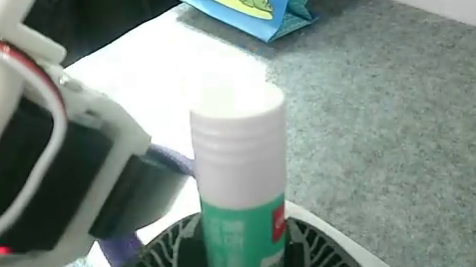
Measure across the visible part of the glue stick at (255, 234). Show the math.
True size ≈ 2.1 cm
Edges: (204, 234), (284, 234)
Size in the image = 284 − 204 = 80 px
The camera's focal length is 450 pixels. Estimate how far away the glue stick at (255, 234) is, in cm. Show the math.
Depth = focal length × true size ÷ size in the image = 450 × 2.1 ÷ 80 = 11.8 cm
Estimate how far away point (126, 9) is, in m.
0.747
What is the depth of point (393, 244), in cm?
32.5
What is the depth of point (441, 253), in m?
0.315
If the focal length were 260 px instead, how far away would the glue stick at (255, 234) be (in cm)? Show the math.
Depth = focal length × true size ÷ size in the image = 260 × 2.1 ÷ 80 = 6.8 cm
